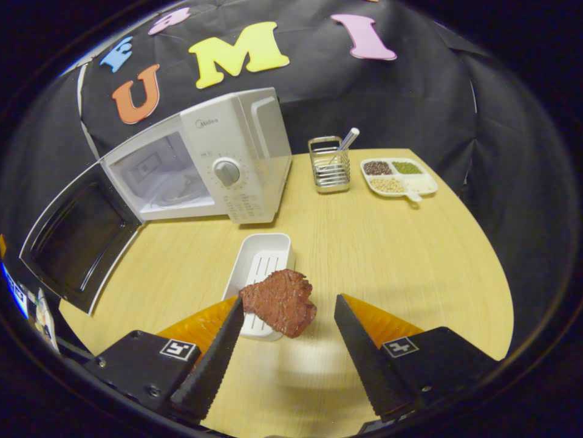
1. I need to know: is the spot at (323, 311) nearer the camera than the spot at (399, 341) is? Answer in JSON.
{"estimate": false}
2. Which of the spot at (432, 303) and the spot at (278, 167) is at the greater distance from the camera? Answer in JSON.
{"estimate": "spot at (278, 167)"}
3. When you look at this photo, can you tell me which of the two, the spot at (381, 190) or the spot at (419, 199), is positioned farther away from the camera that took it? Answer in JSON.
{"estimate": "spot at (381, 190)"}
4. Distance of the spot at (408, 241) from the lens (mm)? Answer in JSON.
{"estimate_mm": 256}
5. Estimate how far the spot at (432, 303) lies from the spot at (278, 167) in the physical scene. [mm] Answer in JSON.
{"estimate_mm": 363}
